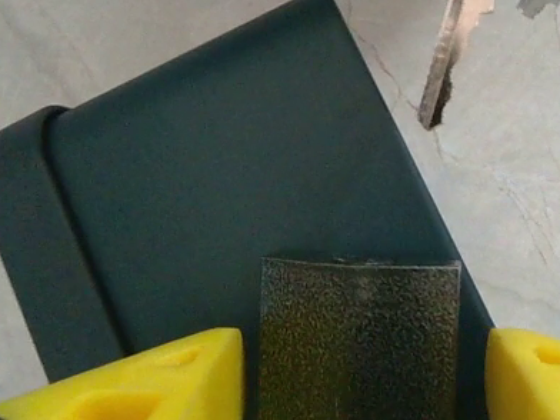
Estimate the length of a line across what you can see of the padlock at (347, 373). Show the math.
Actual size ≈ 3.1 cm
Edges: (259, 371), (456, 376)
Apparent size = sqrt((456 - 259)^2 + (376 - 371)^2) = 197 px
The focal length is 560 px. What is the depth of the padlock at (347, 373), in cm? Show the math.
Distance = focal length * actual size / apparent size = 560 * 3.1 / 197 = 8.8 cm
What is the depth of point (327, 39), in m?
0.11
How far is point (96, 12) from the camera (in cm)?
24.3
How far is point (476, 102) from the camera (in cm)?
22.2
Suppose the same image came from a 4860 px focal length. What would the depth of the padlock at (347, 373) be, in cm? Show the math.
Distance = focal length * actual size / apparent size = 4860 * 3.1 / 197 = 76.5 cm
